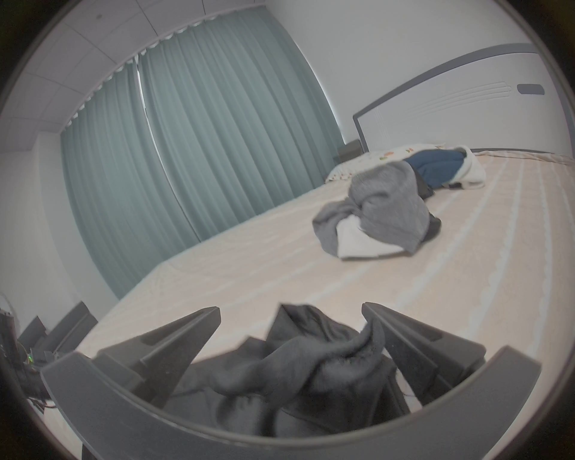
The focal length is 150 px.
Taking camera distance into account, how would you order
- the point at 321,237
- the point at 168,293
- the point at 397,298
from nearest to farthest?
the point at 397,298 < the point at 321,237 < the point at 168,293

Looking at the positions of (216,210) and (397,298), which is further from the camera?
(216,210)

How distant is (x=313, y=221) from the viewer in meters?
0.352

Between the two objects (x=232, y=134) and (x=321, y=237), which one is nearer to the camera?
(x=321, y=237)

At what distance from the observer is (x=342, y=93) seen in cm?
102.6

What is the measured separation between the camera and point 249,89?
1105mm

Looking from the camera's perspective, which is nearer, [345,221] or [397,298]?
[397,298]

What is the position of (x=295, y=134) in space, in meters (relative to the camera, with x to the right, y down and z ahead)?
(0.077, -0.894, 1.310)

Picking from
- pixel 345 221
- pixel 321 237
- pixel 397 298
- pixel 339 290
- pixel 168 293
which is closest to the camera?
pixel 397 298

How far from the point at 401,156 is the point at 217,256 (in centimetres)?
88.1

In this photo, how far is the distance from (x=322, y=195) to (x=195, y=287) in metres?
0.690

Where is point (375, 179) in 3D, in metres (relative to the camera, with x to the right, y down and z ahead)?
(0.159, -0.092, 0.249)

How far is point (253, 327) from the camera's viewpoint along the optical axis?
0.603 ft

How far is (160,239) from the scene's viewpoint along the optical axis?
1.272 metres

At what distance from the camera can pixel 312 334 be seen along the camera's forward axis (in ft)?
0.425

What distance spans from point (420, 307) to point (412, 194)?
15.0 cm

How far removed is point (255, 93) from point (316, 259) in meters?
1.599

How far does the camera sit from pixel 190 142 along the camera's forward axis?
1.129m

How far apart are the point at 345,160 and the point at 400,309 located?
1544mm

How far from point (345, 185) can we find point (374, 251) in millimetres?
648

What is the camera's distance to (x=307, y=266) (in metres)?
0.270

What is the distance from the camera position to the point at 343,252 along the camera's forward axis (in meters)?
0.232

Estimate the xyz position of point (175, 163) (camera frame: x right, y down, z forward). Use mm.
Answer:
(-1006, -595, 1145)
